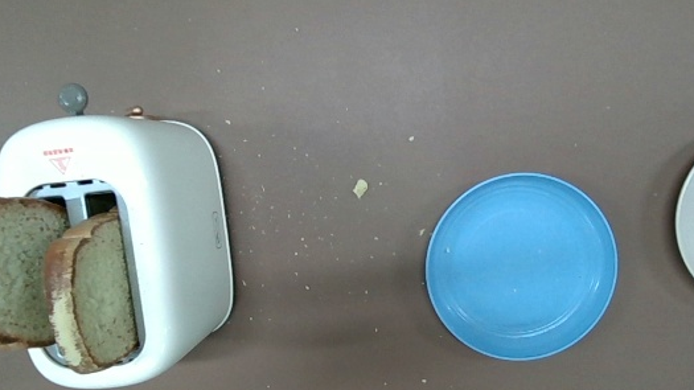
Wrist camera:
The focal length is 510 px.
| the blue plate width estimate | 19.8 cm. |
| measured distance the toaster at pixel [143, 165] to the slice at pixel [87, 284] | 10.1 cm. |
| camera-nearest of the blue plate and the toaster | The toaster. |
